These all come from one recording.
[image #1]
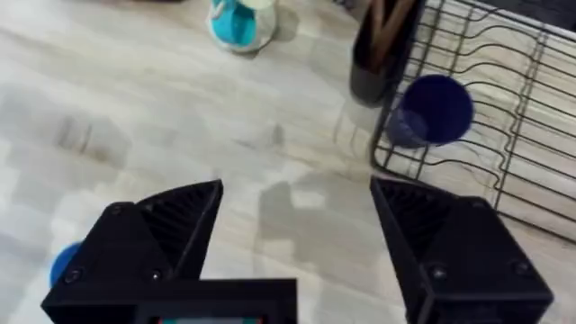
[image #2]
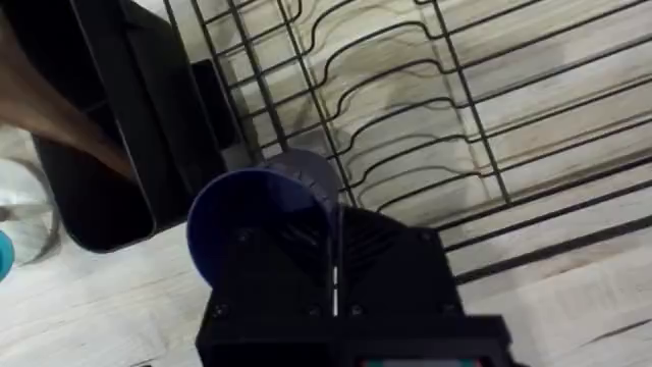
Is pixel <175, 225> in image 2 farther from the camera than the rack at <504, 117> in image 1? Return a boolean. false
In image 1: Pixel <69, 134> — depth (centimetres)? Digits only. 47.0
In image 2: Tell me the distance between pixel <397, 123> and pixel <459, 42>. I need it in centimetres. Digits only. 7.9
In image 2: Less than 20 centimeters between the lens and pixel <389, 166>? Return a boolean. false
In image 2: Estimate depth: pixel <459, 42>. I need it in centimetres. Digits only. 29.4
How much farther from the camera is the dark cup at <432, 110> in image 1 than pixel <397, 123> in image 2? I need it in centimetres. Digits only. 11.7
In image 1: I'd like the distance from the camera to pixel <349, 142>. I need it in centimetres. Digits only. 46.7
